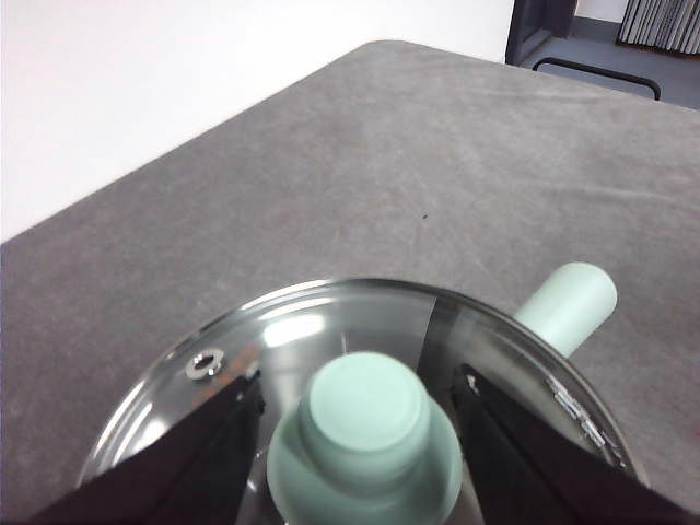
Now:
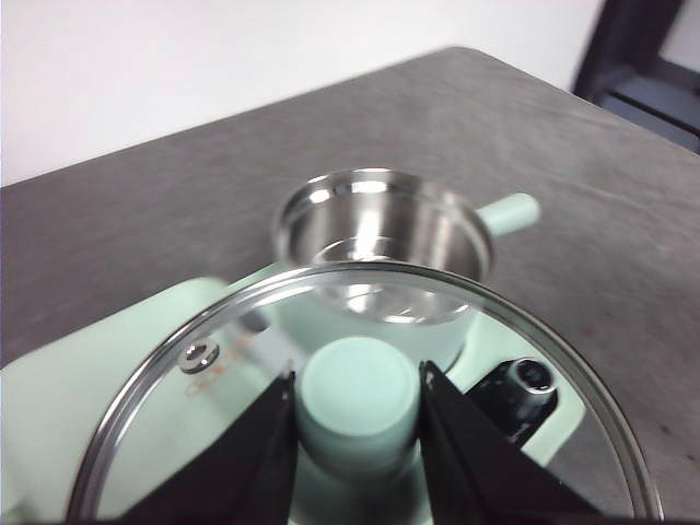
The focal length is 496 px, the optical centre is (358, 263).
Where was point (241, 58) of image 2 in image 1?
[77, 115]
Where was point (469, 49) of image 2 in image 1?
[391, 41]
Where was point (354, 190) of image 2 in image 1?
[267, 343]
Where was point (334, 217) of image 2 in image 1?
hidden
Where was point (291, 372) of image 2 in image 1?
on the gripper
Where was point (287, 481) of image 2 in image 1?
on the gripper
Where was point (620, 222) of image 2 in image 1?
[659, 230]
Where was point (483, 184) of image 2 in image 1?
[462, 217]
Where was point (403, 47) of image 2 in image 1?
[309, 54]
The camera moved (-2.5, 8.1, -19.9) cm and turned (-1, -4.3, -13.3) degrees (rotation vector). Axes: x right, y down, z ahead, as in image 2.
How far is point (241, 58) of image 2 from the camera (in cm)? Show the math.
In image 1: (77, 115)
Lens distortion: small
Corrected for the turn = (77, 115) rotated by (1, 4.3, 13.3) degrees = (163, 56)
Shift in x = 163 − 241 = -78 px
Pixels from centre = 163 − 358 = -195 px
Depth = (focal length × move right − pixels from centre × move ahead) ÷ shift = (496 × (-2.5) − (-195) × (-19.9)) ÷ (-78) = (-1240 − 3880.5) ÷ (-78) = -5120.5 ÷ (-78) = 65.6 cm
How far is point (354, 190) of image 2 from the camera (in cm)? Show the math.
In image 1: (267, 343)
Lens distortion: small
Corrected for the turn = (267, 343) rotated by (1, 4.3, 13.3) degrees = (290, 315)
Shift in y = 315 − 190 = 125 px
Pixels from centre = 315 − 263 = 52 px
Depth = (focal length × move down − pixels from centre × move ahead) ÷ shift = (496 × 8.1 − 52 × (-19.9)) ÷ 125 = (4017.6 − (-1034.8)) ÷ 125 = 5052.4 ÷ 125 = 40.4 cm
